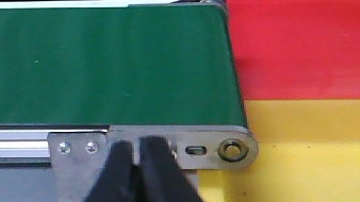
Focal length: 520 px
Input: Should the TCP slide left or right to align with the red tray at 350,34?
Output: Right, no doubt.
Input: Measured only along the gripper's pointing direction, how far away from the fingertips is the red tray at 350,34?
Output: The red tray at 350,34 is 37 cm ahead.
